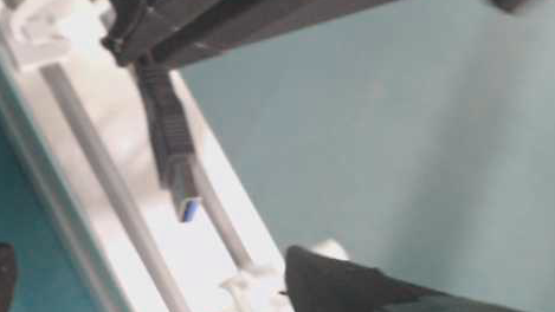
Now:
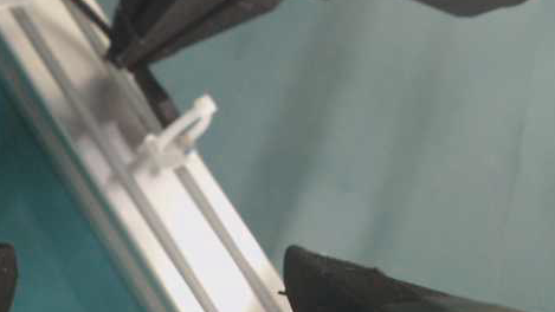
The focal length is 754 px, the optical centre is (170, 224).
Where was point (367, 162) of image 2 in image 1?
[524, 271]
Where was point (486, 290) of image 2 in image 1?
out of view
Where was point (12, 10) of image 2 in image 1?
[43, 69]
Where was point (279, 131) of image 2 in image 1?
[410, 229]
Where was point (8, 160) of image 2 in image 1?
[28, 290]
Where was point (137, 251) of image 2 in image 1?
out of view
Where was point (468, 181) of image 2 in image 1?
out of view
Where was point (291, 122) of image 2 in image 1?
[426, 214]
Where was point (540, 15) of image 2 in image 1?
out of view
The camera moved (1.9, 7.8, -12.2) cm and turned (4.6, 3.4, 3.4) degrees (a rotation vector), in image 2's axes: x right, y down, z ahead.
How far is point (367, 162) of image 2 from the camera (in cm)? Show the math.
Same point in image 1: (524, 271)
Lens distortion: small
Corrected for the turn = (524, 271) rotated by (-4.6, -3.4, -3.4) degrees = (477, 311)
Shift in y = 311 - 162 = 149 px
Pixels from centre = 311 - 224 = 87 px
Depth = (focal length * move down - pixels from centre * move ahead) / shift = (754 * 7.8 - 87 * (-12.2)) / 149 = (5881.2 - (-1061.4)) / 149 = 6942.6 / 149 = 46.6 cm
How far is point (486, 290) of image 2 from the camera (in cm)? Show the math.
Same point in image 1: out of view, so can't triangulate
Depth by eye: about 46.0 cm
